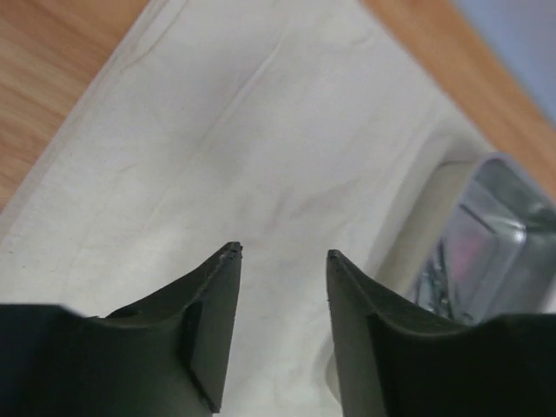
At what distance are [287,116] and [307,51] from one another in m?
0.045

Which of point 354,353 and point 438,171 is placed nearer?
point 354,353

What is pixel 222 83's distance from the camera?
0.682ft

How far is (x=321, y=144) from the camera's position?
238 mm

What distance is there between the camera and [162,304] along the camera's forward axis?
3.17 inches

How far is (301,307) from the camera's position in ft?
0.828

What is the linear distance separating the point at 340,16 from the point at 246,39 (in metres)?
0.070

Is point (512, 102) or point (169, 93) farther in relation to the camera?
point (512, 102)

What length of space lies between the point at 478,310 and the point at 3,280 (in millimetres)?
372

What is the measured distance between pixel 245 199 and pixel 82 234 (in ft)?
0.320

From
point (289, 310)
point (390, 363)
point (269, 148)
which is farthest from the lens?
point (289, 310)

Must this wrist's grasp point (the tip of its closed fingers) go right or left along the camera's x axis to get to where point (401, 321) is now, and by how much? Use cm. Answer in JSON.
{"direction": "right", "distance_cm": 2.5}

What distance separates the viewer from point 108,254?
198mm

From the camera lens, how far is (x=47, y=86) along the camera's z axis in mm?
178

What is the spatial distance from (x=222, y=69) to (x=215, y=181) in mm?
68

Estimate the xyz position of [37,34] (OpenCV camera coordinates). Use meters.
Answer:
(-0.127, -0.092, 0.173)

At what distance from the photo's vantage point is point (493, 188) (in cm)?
30.3

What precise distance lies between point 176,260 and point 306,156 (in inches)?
4.32

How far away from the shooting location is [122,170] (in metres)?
0.195

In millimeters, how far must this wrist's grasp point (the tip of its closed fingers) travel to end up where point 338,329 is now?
42

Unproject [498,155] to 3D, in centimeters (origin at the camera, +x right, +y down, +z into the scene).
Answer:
(17.6, -4.6, 27.5)

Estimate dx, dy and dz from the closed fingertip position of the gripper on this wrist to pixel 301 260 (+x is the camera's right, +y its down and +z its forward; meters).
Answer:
(0.014, 0.017, 0.097)

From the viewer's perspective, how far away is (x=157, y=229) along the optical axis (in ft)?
0.677

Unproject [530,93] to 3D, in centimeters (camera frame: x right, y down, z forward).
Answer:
(22.6, -10.8, 30.6)

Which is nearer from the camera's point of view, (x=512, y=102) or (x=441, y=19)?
(x=441, y=19)

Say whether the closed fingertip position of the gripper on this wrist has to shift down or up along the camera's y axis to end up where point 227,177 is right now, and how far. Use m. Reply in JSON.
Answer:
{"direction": "up", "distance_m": 0.040}

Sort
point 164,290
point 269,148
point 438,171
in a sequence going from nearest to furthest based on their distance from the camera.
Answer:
point 164,290 < point 269,148 < point 438,171
